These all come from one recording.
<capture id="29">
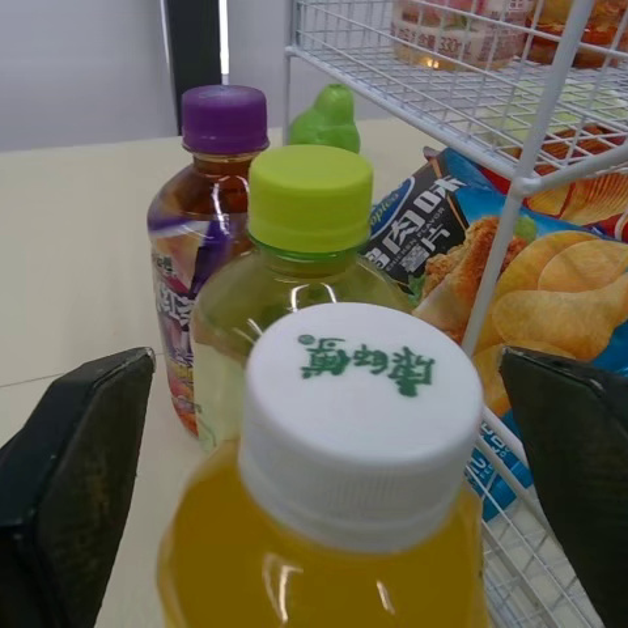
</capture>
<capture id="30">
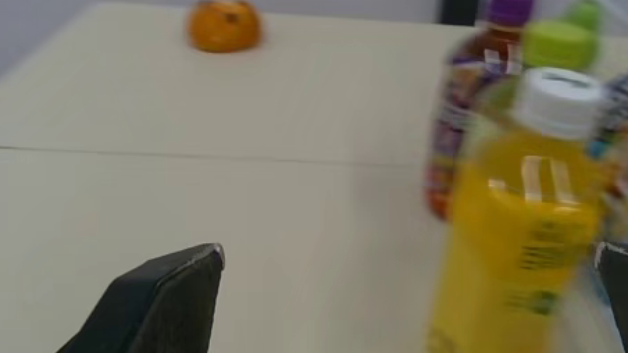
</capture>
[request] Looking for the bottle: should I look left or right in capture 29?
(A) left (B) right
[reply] (A) left
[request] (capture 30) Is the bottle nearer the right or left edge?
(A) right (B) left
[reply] (A) right
